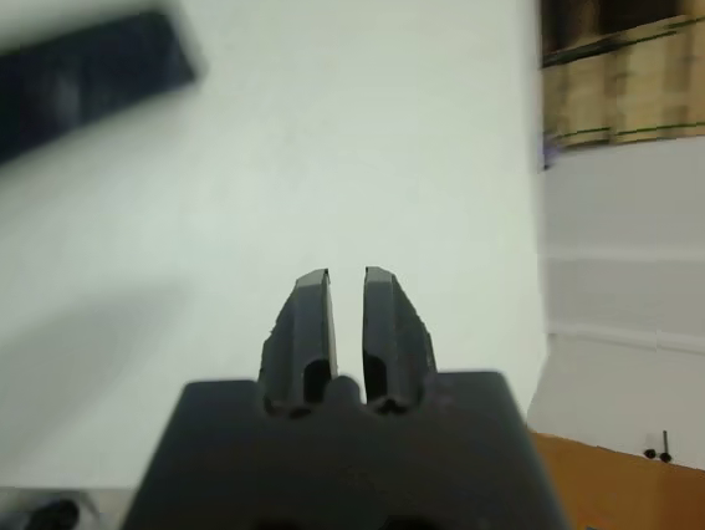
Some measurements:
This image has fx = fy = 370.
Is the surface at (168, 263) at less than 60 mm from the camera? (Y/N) N.
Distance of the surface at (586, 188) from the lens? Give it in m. ~2.252 m.
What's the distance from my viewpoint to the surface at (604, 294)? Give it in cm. ~231.0 cm.
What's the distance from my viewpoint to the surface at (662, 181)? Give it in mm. ~2036 mm.
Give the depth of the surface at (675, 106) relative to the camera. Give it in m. ~1.941 m.
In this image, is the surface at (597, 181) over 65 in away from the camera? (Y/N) Y.
